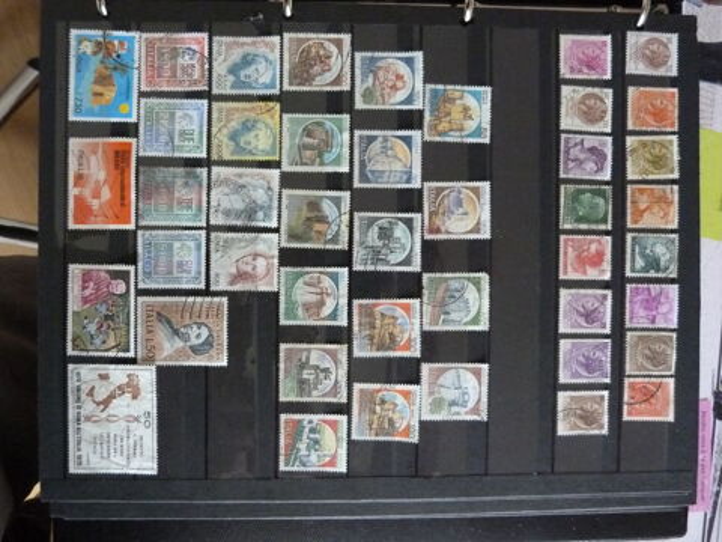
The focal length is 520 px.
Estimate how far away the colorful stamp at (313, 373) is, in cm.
23.2
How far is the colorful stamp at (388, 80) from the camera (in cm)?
23.3
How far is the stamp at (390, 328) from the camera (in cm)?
23.3
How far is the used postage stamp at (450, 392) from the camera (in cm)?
23.4
